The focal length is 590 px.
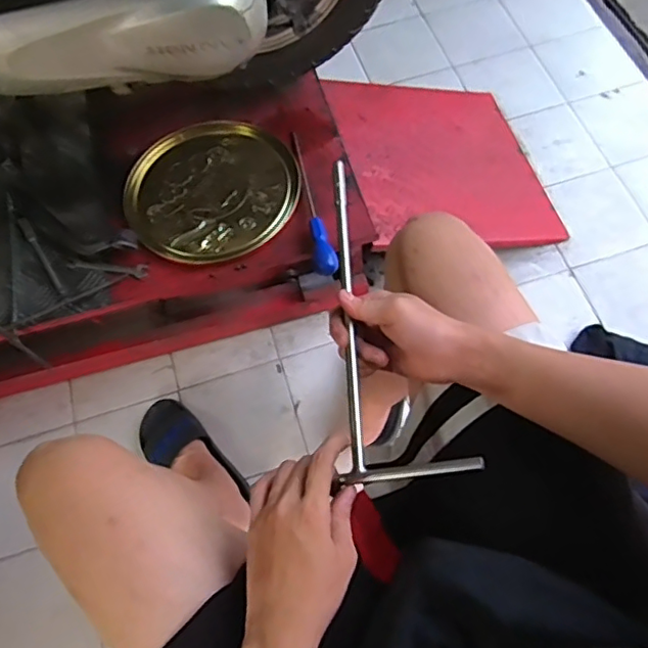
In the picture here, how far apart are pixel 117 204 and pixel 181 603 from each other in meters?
0.62

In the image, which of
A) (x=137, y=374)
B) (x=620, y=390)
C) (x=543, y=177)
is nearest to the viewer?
(x=620, y=390)

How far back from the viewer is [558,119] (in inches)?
52.26

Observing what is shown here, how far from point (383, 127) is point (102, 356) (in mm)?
718

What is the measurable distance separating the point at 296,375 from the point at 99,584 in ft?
2.15

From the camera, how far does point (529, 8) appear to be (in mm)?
1475

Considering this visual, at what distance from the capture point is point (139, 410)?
43.08 inches

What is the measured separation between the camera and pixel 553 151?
4.232 ft

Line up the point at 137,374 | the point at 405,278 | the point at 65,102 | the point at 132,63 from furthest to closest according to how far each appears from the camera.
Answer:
the point at 137,374, the point at 65,102, the point at 132,63, the point at 405,278

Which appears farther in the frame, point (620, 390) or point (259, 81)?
point (259, 81)

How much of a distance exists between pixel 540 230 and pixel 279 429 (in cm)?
65.9

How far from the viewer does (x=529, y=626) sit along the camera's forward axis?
0.41 meters

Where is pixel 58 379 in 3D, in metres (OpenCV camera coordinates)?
(-0.504, 0.106, 1.122)

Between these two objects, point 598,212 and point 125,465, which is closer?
point 125,465

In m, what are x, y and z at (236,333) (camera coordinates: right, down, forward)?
(-0.170, 0.019, 1.144)

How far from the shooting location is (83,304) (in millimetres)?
833

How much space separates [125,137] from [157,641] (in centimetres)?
78.2

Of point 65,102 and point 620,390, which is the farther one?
point 65,102

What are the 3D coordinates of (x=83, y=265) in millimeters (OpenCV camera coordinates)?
(-347, -85, 849)

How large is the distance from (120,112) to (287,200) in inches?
13.97

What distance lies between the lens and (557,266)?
1165 millimetres

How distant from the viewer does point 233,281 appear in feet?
2.77

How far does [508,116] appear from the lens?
4.439 feet
